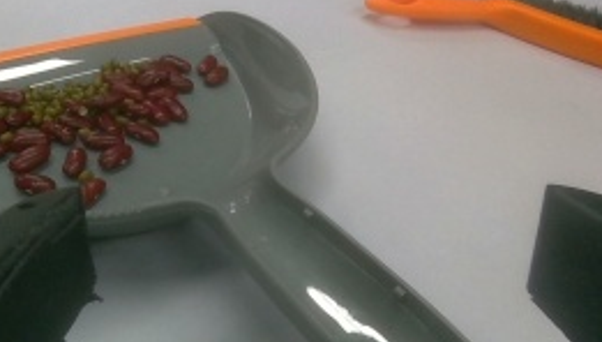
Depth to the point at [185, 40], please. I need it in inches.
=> approximately 10.3 in
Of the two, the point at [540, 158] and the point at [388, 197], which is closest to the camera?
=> the point at [388, 197]
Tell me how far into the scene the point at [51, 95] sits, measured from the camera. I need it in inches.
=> approximately 8.1 in
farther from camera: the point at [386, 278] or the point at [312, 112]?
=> the point at [312, 112]
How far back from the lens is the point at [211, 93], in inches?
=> approximately 9.4 in
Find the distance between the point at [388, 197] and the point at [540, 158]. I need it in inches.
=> approximately 3.8 in
